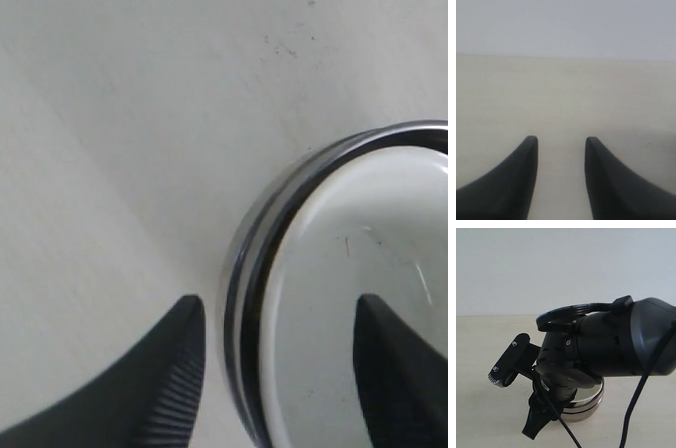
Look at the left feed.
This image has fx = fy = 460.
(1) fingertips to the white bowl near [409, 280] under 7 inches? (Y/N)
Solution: Y
